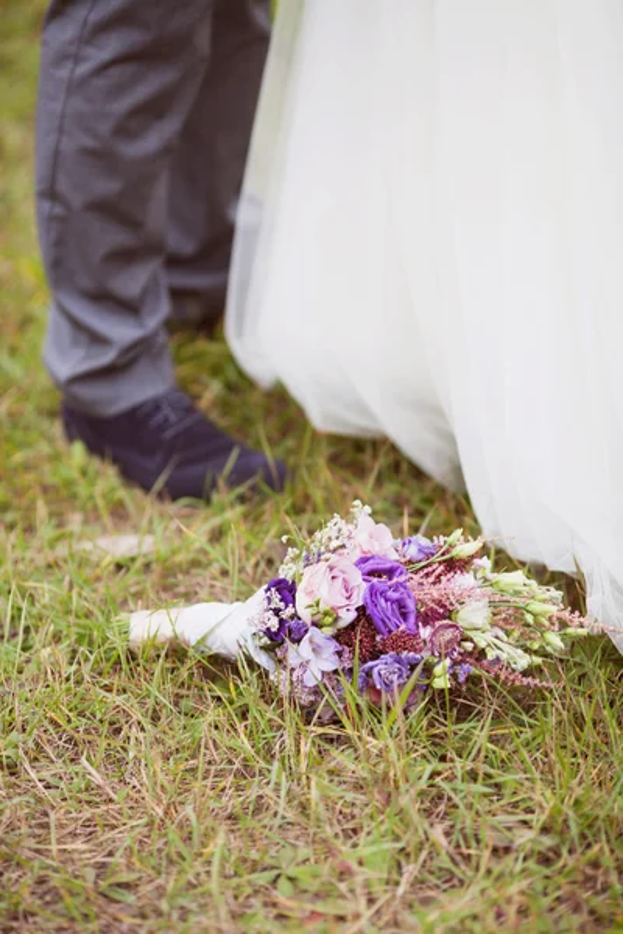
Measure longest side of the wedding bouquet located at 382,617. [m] 0.392 meters
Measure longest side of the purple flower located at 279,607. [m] 0.056 meters
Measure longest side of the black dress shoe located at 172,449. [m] 0.273 meters
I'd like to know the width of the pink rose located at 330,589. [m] 0.060 meters
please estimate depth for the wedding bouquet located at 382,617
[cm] 116.6 centimeters
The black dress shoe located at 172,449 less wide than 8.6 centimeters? no
